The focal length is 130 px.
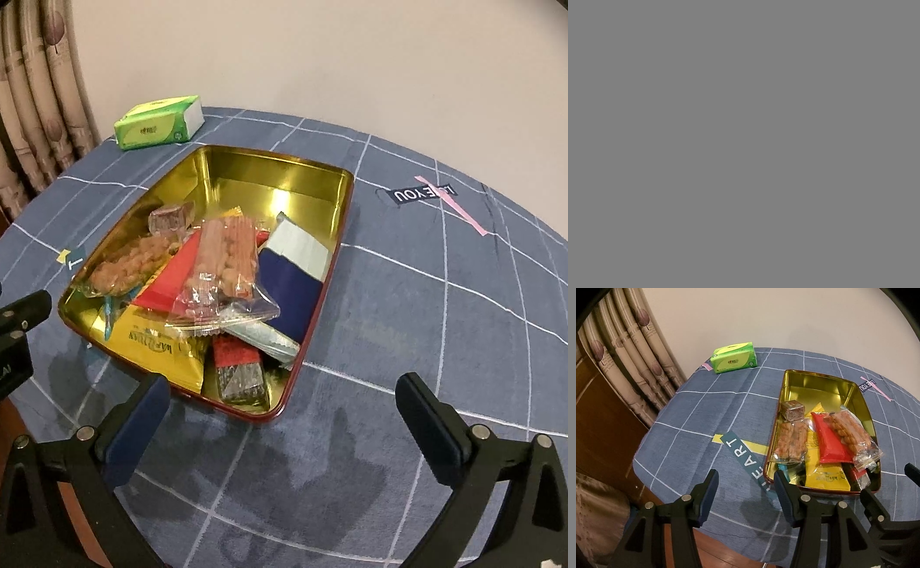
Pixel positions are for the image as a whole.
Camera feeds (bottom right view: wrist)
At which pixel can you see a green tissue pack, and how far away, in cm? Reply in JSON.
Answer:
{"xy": [734, 357], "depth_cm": 33.1}

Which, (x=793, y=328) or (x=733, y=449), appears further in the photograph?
(x=793, y=328)

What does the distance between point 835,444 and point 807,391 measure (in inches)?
6.73

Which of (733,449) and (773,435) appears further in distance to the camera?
(733,449)

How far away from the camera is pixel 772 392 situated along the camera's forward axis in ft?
0.94

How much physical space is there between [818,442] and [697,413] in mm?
261

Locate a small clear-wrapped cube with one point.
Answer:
(793, 410)

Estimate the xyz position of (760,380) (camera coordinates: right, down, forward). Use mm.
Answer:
(39, -146, 317)

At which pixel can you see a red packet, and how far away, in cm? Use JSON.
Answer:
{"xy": [829, 442], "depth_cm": 14.8}

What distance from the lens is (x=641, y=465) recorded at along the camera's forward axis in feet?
0.82

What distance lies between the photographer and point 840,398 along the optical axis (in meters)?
0.24

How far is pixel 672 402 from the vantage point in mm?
354

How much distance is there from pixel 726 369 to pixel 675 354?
54.1 cm

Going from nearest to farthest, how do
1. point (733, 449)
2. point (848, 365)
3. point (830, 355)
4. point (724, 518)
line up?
1. point (724, 518)
2. point (733, 449)
3. point (848, 365)
4. point (830, 355)

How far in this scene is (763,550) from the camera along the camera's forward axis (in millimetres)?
133

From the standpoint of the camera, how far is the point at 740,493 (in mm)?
185

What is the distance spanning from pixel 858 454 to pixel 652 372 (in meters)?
0.90

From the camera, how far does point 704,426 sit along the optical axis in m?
0.27

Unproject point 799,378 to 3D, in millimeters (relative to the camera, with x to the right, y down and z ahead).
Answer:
(121, -130, 257)

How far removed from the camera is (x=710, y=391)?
0.33 metres

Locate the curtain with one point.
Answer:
[630, 359]
